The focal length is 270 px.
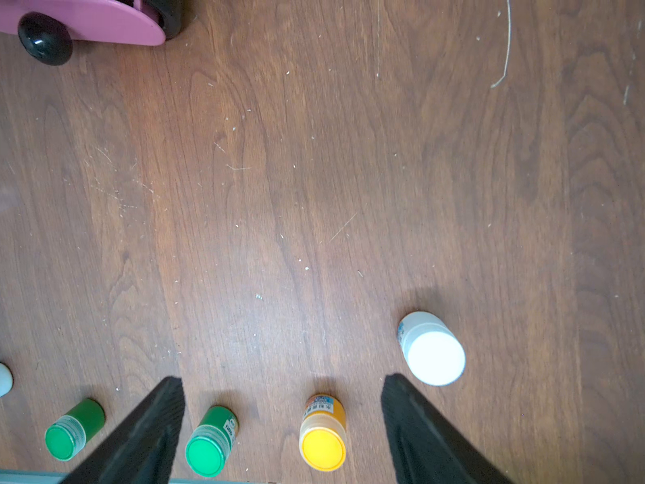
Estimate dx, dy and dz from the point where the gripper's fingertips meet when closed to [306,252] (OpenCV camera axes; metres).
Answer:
(-0.002, -0.042, 0.115)

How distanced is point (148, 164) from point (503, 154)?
263 mm

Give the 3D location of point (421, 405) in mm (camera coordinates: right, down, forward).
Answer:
(28, 44, 83)

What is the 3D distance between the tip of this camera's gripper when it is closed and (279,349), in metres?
0.132

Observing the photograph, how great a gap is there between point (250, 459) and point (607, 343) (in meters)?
0.276

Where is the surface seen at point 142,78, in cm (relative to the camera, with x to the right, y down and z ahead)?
(-14.8, -12.5, 20.3)

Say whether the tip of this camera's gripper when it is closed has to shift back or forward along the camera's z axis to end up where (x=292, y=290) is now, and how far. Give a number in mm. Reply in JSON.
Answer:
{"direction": "forward", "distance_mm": 119}

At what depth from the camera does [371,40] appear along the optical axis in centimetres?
18.8

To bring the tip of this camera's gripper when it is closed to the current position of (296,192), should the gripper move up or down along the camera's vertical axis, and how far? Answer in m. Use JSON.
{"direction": "up", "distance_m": 0.085}

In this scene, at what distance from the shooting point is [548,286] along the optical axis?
200 mm

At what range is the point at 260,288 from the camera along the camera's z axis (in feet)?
0.709

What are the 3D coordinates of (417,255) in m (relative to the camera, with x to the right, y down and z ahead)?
(0.066, 0.009, 0.203)

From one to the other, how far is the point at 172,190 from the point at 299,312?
0.465 ft

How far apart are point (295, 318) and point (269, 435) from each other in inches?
4.03

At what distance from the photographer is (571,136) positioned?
188 millimetres

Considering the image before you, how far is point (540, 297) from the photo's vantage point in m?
0.201

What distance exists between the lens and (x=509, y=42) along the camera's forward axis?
18.3 centimetres

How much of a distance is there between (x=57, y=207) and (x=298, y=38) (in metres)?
0.255

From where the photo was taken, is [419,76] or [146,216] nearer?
[419,76]

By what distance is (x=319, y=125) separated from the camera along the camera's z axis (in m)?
0.198

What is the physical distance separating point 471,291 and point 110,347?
0.311 metres

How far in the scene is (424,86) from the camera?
0.190 meters

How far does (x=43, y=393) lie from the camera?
0.246 metres

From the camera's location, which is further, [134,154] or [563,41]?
[134,154]
